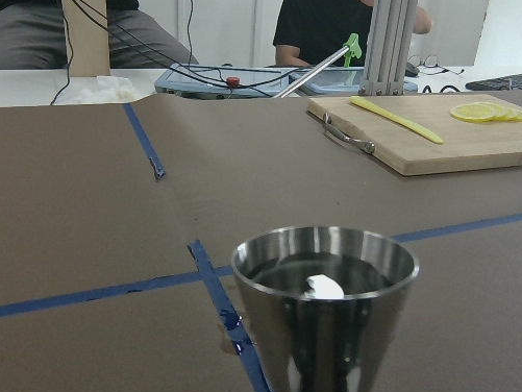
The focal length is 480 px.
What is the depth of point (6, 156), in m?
0.458
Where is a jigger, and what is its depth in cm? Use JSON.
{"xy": [325, 312], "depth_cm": 10.8}
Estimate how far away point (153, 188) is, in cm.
42.3
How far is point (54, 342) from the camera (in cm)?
25.0
